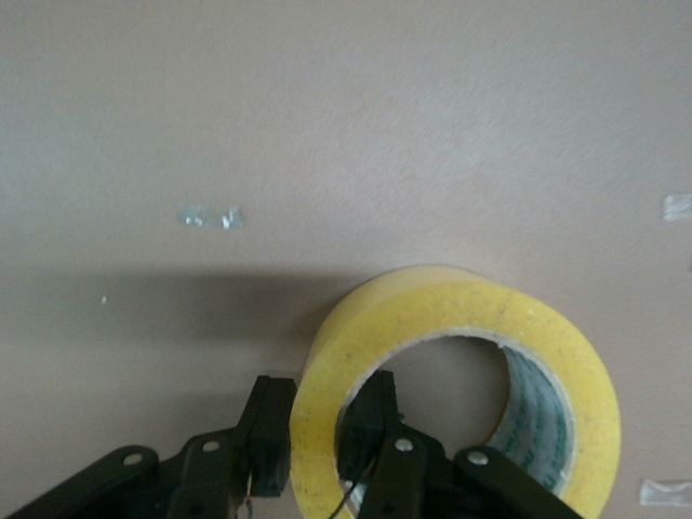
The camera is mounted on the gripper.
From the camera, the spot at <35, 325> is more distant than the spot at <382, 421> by 0.064 m.
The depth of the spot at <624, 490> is 0.189 m.
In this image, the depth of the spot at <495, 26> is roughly 0.172 m.
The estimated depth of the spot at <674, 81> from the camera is 0.175 m.
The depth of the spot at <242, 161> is 0.176 m.
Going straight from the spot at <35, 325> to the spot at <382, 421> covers 0.161 m.
